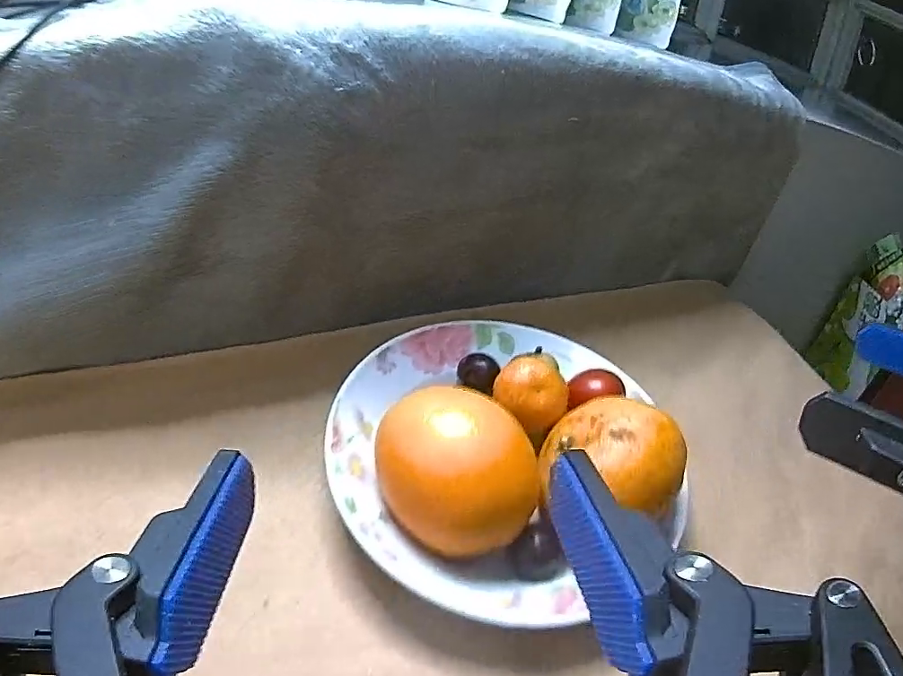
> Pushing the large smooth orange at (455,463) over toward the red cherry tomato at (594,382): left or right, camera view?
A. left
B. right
B.
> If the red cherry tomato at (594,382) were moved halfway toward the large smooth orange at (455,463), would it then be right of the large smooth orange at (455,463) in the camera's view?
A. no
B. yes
B.
